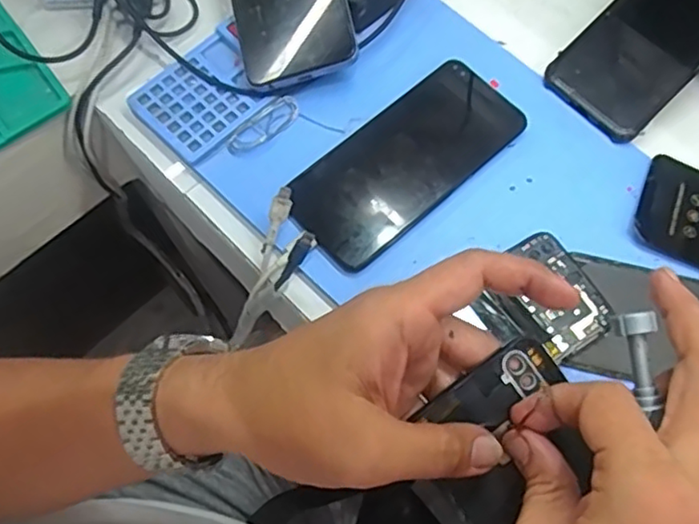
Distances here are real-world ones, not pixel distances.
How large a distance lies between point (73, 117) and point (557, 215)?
1.104 feet

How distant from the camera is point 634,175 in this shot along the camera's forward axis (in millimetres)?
406

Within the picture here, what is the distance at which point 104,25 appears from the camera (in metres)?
0.44

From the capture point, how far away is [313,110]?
42.7 cm

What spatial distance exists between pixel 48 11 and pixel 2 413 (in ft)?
1.00

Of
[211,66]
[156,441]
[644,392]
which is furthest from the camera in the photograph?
[211,66]

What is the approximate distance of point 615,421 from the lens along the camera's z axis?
0.22 meters

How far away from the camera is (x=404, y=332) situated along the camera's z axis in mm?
253

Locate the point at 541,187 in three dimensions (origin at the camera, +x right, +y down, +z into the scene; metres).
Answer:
(0.127, -0.050, 0.408)

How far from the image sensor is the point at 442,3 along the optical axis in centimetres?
47.1

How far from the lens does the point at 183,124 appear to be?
1.376 feet

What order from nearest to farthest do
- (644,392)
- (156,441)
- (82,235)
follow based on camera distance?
(644,392) < (156,441) < (82,235)

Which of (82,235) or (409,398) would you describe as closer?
(409,398)

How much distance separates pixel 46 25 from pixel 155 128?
0.14m

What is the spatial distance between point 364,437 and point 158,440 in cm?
10.0

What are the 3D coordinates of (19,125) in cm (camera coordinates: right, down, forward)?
(-21.7, -9.0, 42.6)

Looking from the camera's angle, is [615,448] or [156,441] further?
[156,441]

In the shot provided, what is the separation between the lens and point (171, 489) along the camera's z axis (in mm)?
501

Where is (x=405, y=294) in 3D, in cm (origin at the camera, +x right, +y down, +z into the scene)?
(2.3, 1.3, 25.9)

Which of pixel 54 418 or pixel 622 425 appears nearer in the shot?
pixel 622 425

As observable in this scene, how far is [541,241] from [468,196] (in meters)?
0.06

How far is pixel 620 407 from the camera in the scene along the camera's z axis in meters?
0.23

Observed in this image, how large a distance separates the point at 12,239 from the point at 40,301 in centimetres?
22.0
